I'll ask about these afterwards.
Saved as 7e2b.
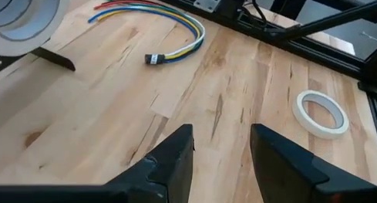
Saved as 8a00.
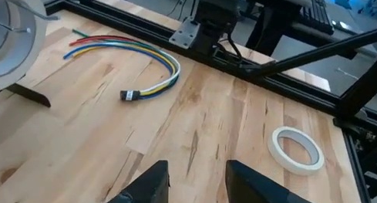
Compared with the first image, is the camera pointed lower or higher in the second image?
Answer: Higher
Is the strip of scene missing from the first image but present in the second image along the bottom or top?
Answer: Top
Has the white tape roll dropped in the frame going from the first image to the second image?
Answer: Yes
